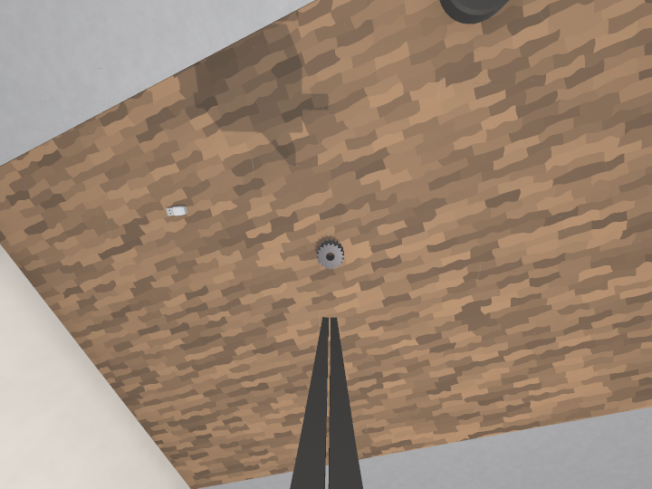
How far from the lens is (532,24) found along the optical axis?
27.9 centimetres

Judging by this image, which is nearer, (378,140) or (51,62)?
(378,140)

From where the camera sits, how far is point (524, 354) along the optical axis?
1.350 feet

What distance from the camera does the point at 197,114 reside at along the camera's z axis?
33.2 cm

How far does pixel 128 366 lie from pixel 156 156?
428 mm

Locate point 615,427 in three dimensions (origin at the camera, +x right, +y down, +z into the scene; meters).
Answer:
(1.890, 1.198, 1.535)

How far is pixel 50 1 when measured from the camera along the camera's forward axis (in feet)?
3.436

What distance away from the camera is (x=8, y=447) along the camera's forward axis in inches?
13.98

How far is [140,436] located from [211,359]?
281 millimetres

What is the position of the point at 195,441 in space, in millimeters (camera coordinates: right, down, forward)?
(-297, 446, 533)

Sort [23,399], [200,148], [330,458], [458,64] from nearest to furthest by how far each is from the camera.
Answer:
[330,458] → [458,64] → [200,148] → [23,399]

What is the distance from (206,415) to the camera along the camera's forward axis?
19.92 inches

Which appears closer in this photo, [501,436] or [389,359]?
[389,359]

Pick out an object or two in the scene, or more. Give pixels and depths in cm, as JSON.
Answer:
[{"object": "plug", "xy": [177, 211], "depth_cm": 36.7}, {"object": "gear", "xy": [330, 258], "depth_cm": 36.8}]

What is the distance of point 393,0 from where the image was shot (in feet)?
0.922

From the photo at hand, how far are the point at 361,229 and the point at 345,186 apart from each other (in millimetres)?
71

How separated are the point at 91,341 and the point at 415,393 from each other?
0.645m

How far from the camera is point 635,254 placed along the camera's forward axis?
35.0cm
